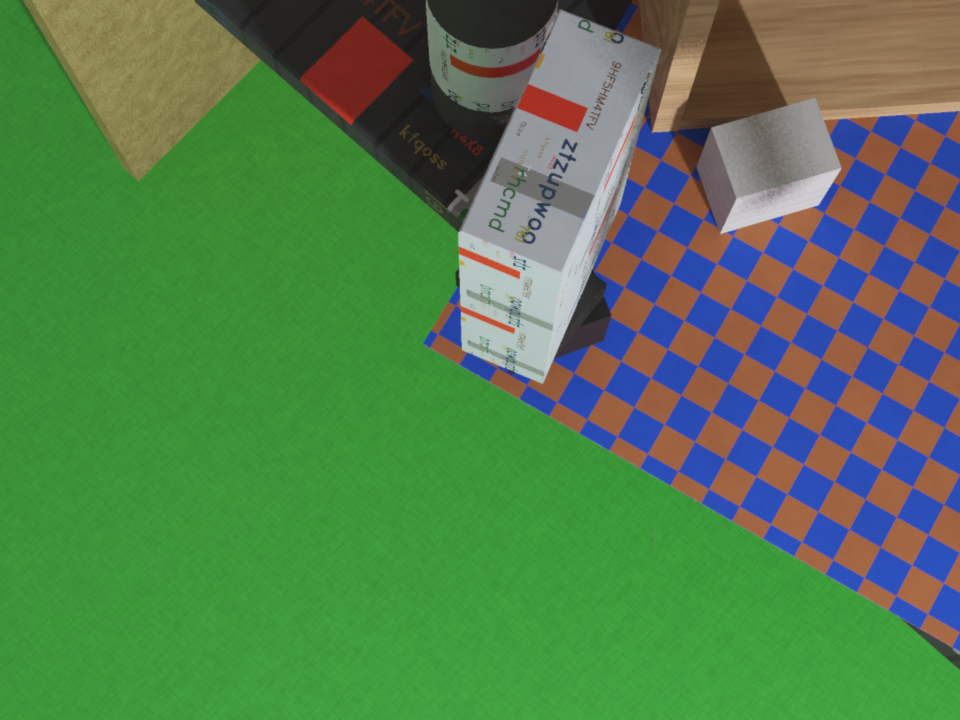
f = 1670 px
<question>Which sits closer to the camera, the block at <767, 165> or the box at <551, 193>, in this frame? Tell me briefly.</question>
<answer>Should be the box.</answer>
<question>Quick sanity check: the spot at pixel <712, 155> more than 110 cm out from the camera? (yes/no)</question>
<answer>no</answer>
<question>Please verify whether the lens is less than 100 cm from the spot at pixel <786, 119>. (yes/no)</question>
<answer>yes</answer>
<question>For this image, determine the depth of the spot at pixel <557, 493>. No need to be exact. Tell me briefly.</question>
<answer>155 cm from the camera.</answer>
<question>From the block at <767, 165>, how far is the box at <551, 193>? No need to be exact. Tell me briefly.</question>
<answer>Best guess: 24 cm.</answer>
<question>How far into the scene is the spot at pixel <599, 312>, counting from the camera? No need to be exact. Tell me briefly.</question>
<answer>I'd say 78 cm.</answer>
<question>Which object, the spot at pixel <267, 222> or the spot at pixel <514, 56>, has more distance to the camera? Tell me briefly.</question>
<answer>The spot at pixel <267, 222> is the more distant one.</answer>
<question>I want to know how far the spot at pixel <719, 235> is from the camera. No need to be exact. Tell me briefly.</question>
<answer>It's about 84 cm away.</answer>
